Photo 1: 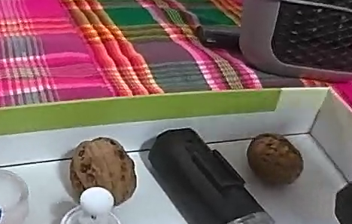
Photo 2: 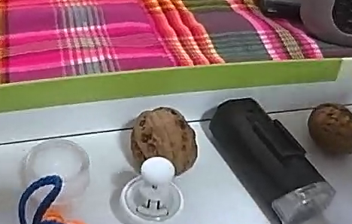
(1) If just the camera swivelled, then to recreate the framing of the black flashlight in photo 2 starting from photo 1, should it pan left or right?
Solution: Left
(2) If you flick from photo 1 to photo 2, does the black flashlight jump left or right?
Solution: Right
